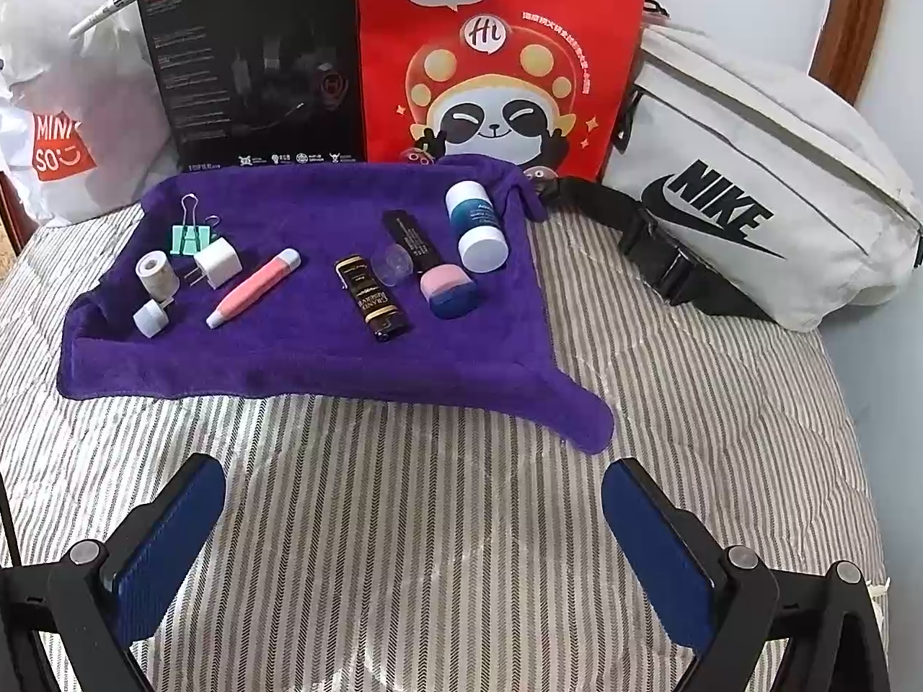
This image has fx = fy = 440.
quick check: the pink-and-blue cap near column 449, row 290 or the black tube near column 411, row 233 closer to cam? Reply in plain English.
The nearer one is the pink-and-blue cap.
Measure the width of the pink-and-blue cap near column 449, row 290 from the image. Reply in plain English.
About 34 millimeters, judging by the image.
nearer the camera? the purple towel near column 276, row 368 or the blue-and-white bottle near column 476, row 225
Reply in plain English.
The purple towel is closest.
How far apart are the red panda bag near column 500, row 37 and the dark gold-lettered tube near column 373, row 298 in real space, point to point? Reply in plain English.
233 millimeters
